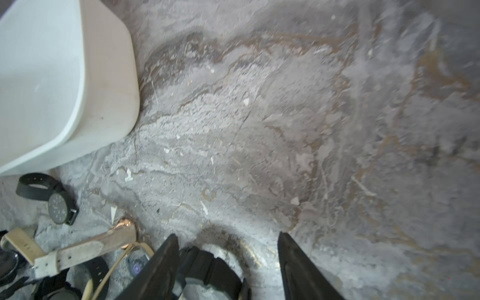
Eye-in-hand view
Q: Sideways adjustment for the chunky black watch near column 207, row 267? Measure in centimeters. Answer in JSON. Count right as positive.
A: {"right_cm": -1.9}
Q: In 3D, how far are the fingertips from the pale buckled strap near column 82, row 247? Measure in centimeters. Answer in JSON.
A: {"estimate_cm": 14.5}
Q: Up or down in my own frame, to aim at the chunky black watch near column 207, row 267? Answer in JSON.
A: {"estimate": "down"}
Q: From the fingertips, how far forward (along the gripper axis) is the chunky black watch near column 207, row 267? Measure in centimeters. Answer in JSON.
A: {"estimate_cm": 1.7}
